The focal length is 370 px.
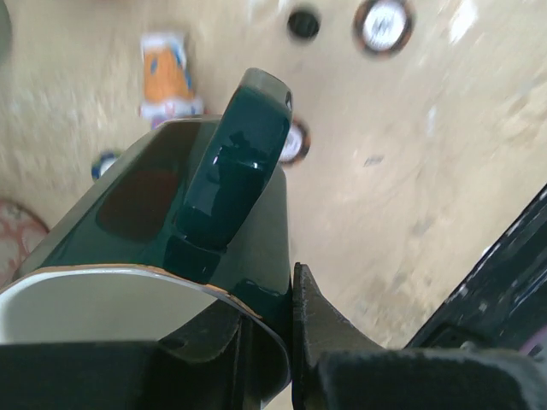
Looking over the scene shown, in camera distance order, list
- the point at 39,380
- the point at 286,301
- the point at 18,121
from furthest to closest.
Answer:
the point at 18,121 → the point at 286,301 → the point at 39,380

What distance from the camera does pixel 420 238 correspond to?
0.315 metres

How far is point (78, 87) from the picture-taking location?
268 millimetres

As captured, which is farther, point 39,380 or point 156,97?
point 156,97

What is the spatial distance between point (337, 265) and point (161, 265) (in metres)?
0.260

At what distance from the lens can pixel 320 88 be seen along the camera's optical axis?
26.1cm

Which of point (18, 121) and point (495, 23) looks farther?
point (18, 121)

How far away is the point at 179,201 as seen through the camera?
106mm

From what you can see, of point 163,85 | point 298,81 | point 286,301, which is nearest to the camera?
point 286,301

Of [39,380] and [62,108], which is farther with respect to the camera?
[62,108]

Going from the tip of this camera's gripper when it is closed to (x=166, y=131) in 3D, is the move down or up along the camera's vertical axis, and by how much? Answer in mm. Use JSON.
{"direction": "up", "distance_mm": 54}

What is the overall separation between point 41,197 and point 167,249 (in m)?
0.271

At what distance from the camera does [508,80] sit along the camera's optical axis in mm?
253

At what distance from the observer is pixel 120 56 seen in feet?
0.845

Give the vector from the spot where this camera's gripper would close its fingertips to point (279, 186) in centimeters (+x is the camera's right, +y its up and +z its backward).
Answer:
(0.0, 3.3, -0.9)

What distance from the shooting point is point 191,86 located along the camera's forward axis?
26.4 cm

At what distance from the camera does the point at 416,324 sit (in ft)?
1.179

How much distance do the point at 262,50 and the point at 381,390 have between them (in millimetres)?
253

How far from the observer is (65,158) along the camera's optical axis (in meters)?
0.292

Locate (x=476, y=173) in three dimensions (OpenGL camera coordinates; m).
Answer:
(0.165, 0.025, -0.286)

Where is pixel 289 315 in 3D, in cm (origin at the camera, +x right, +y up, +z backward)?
(0.5, -3.1, -10.2)

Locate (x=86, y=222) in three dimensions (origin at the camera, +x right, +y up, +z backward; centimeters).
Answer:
(-5.1, -0.5, -10.3)

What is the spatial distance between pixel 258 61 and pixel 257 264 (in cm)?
19.0

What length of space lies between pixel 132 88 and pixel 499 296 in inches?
14.42

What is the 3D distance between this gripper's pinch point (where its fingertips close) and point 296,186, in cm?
15.4

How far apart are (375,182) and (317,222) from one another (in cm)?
5.9

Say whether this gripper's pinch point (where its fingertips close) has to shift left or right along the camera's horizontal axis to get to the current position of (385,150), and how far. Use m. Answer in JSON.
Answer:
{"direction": "right", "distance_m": 0.084}
